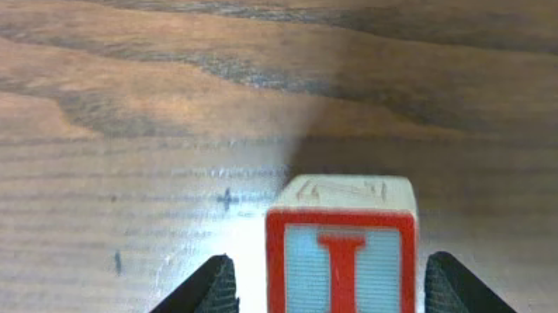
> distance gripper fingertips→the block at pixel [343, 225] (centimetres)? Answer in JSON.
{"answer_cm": 2}
